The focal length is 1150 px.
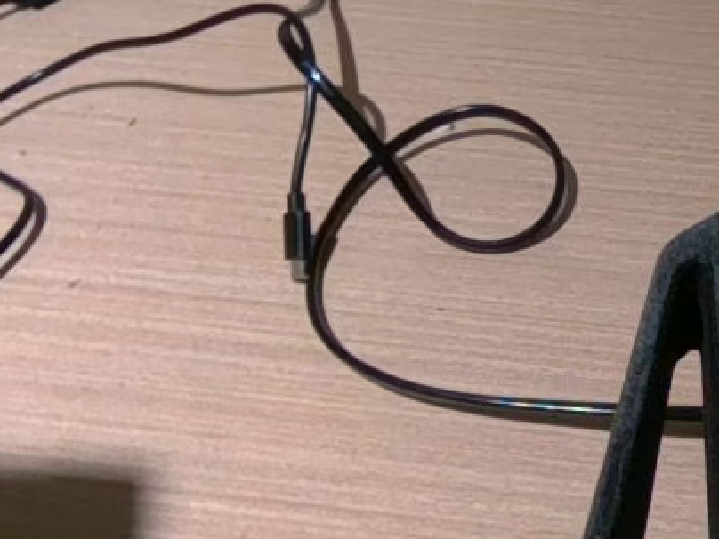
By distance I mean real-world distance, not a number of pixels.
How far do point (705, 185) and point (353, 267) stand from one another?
4.60 inches

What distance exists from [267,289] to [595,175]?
4.40 inches

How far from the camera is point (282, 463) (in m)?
0.322

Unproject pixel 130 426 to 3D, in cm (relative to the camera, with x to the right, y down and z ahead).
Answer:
(-6.0, 4.4, 34.2)

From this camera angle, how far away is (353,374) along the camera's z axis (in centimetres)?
34.1

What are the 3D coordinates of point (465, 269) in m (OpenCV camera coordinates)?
(0.034, 0.000, 0.362)

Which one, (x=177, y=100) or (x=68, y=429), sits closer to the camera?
(x=68, y=429)

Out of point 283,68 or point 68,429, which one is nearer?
point 68,429

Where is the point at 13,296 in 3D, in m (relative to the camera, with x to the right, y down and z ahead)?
(-0.101, 0.009, 0.388)

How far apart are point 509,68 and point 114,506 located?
0.208 metres

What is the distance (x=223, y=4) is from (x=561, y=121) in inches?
6.13

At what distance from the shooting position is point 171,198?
408 millimetres

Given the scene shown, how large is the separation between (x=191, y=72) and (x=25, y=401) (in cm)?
15.3

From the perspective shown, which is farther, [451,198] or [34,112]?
[34,112]

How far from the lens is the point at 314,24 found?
1.530 feet

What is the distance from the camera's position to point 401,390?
331 mm

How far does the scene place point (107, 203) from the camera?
411mm

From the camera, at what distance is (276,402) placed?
338 mm

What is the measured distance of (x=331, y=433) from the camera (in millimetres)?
327

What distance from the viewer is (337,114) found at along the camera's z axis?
425 millimetres

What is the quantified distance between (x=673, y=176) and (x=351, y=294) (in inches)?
4.41
